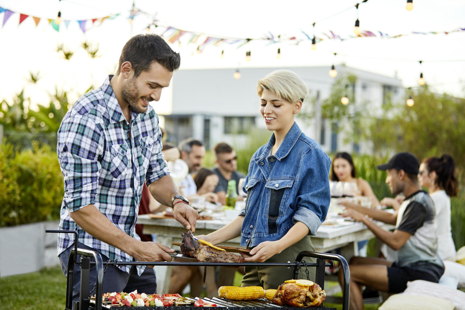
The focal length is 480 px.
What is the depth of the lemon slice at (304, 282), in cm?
203.7
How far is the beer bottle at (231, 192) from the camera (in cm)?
500.8
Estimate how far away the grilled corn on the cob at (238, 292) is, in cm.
210.4
